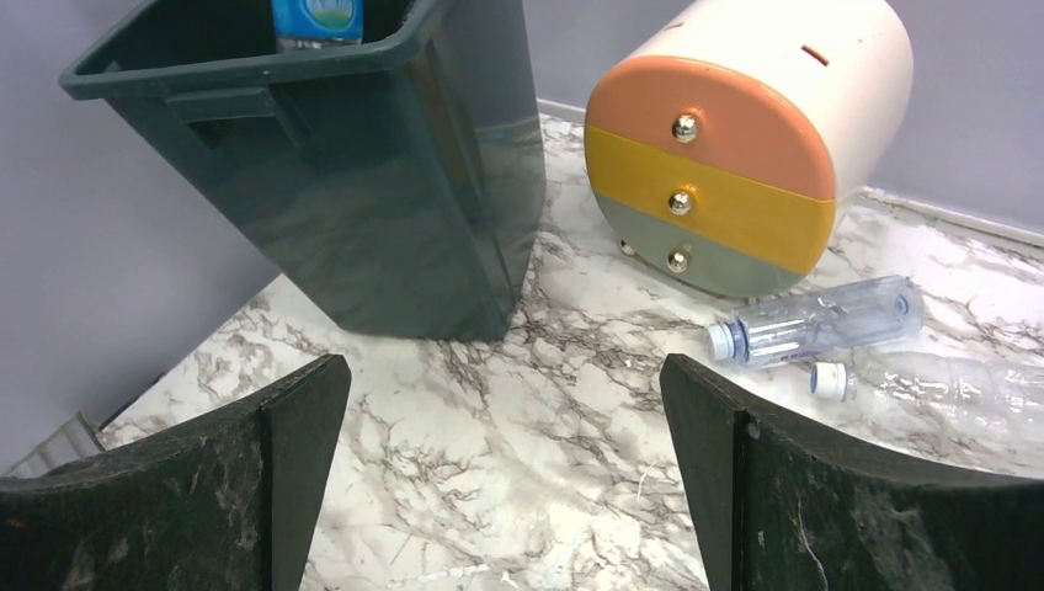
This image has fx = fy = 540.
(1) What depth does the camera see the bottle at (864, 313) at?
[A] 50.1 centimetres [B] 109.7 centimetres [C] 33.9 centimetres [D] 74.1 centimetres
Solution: A
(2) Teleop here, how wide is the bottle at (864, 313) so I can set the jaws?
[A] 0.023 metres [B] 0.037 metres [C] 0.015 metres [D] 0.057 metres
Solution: D
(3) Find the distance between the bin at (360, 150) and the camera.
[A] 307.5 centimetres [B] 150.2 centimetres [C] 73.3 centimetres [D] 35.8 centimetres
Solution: D
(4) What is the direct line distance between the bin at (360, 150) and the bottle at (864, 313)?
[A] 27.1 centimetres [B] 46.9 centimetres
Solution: B
